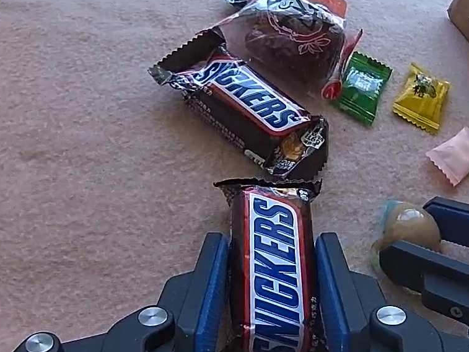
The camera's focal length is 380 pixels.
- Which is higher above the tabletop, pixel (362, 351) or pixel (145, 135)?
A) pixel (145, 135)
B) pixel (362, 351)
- B)
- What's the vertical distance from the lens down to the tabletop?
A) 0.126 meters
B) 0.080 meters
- A)
